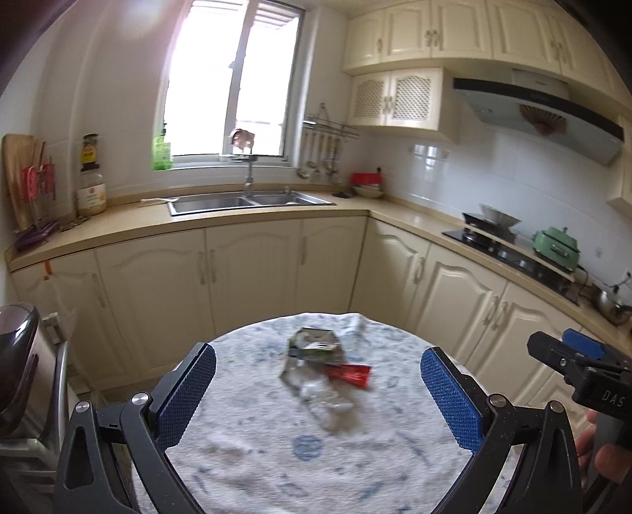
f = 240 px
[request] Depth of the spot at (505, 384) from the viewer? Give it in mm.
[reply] 908
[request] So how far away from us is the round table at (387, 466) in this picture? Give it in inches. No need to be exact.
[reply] 10
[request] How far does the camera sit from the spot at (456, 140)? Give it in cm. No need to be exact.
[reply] 138
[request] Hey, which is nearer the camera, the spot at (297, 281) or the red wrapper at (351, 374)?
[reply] red wrapper at (351, 374)
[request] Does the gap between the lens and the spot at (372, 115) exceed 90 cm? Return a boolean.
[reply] True
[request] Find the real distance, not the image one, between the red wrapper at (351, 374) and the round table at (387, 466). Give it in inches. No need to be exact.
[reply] 7
